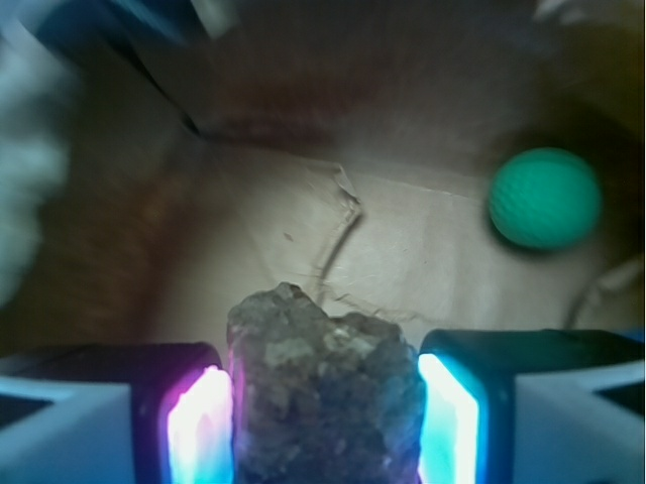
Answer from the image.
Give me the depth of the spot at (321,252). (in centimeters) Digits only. 15.7
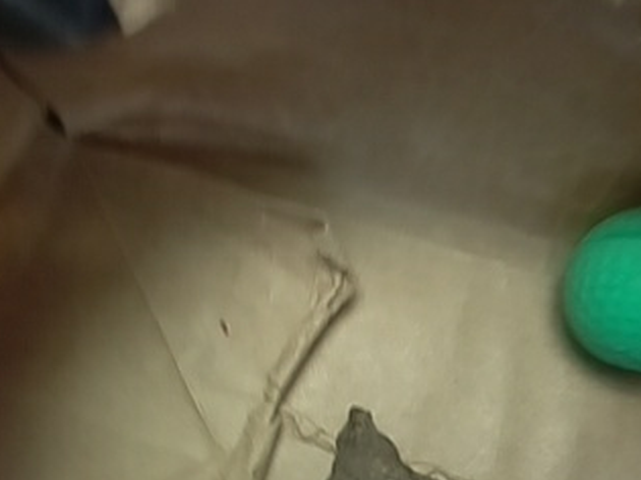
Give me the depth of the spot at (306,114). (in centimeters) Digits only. 18.8
